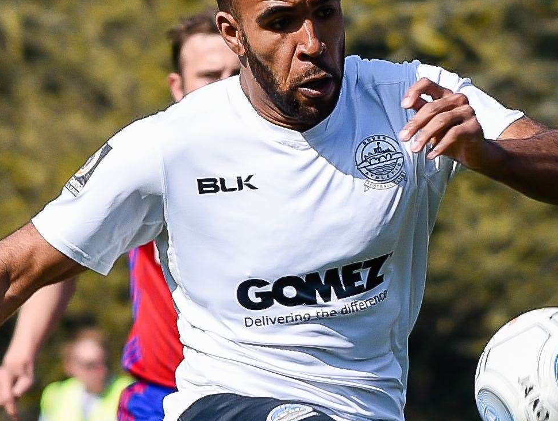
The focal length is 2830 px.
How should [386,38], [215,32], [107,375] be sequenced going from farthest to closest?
[386,38] > [107,375] > [215,32]

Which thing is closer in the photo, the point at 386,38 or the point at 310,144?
the point at 310,144

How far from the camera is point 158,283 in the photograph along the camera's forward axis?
9009 mm

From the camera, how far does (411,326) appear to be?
7.04 metres

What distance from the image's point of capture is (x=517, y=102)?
26.4 m

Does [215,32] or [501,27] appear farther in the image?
[501,27]

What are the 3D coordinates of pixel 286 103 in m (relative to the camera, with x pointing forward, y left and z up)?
(6.62, -0.02, 0.25)

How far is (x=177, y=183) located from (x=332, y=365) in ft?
1.91

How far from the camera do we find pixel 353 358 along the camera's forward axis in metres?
6.67

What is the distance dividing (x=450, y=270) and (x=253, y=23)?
66.8ft

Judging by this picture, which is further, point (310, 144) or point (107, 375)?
point (107, 375)

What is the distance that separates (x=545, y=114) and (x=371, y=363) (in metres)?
19.2

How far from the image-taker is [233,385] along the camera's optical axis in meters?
6.71

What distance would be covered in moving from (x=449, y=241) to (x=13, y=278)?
19921 mm

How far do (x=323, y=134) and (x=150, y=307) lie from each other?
95.7 inches

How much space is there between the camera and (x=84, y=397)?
13.9 m

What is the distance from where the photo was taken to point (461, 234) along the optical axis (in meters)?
26.4

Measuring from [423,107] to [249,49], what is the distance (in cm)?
86

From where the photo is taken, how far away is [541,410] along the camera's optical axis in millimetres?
6986

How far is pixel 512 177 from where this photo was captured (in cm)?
610

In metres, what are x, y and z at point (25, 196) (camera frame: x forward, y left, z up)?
(28.18, 2.53, 0.13)

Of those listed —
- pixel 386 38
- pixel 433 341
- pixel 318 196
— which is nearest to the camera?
pixel 318 196

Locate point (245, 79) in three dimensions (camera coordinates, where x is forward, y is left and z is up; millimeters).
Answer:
(6936, 82, 322)
